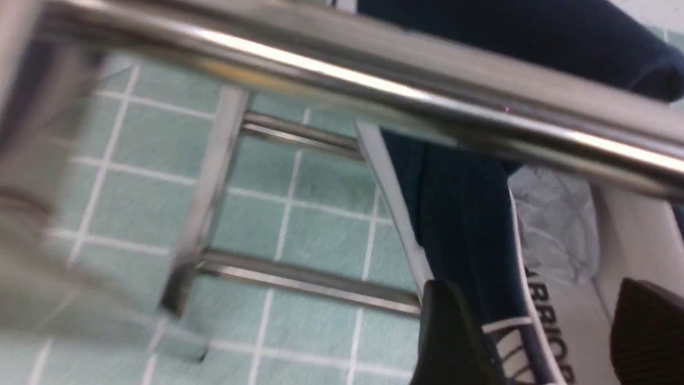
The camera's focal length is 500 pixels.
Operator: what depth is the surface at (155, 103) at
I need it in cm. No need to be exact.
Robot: Roughly 27 cm from the viewpoint.
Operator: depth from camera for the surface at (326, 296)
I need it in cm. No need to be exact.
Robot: The surface at (326, 296) sits about 26 cm away.
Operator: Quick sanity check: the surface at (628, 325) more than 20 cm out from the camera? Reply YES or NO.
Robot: NO.
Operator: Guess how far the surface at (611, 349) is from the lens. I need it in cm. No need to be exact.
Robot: Somewhere near 11 cm.
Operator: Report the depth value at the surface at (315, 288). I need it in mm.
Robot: Looks like 260 mm.
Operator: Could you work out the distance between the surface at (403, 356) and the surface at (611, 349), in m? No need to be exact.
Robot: Close to 0.16 m.
